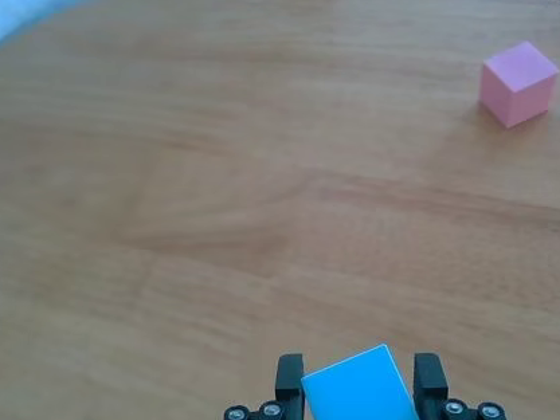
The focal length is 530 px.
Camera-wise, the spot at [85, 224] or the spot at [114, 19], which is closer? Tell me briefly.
The spot at [85, 224], I think.
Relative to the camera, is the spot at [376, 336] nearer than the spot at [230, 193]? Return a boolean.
True
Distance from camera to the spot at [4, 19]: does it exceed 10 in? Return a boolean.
True
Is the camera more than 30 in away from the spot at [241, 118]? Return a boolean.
False
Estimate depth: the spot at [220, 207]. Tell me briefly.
Maybe 12.6 in.
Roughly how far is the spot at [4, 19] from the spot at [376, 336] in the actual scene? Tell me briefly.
About 16.9 in, straight-line.
